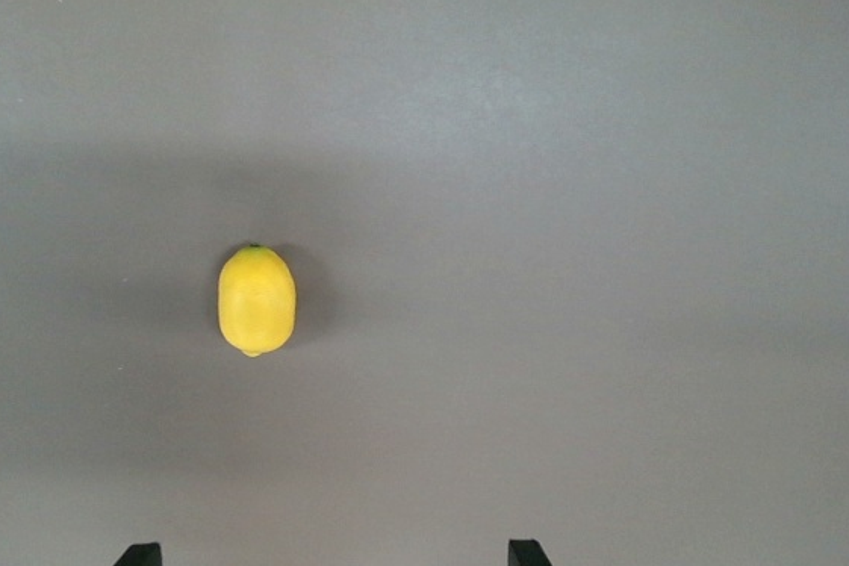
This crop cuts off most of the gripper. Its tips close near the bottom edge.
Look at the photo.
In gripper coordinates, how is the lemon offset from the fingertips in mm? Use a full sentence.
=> Head 75 millimeters to the left, 62 millimeters up and 289 millimeters forward.
